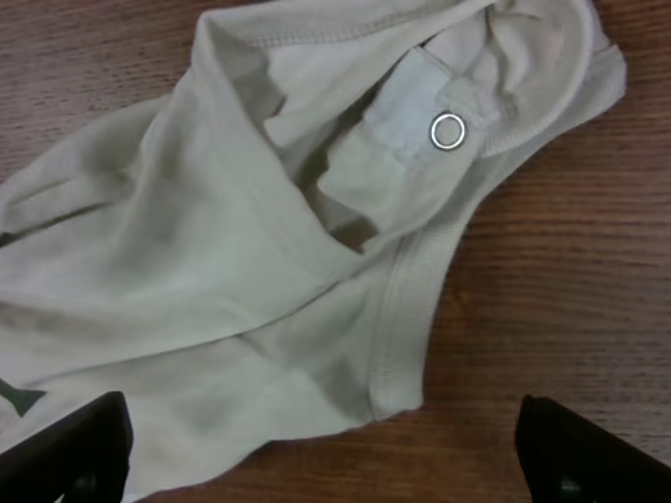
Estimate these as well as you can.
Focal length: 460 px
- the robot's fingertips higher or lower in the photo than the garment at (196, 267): lower
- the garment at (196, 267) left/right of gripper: left
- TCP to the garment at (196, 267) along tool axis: 0.06 metres
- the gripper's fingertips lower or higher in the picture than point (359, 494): higher
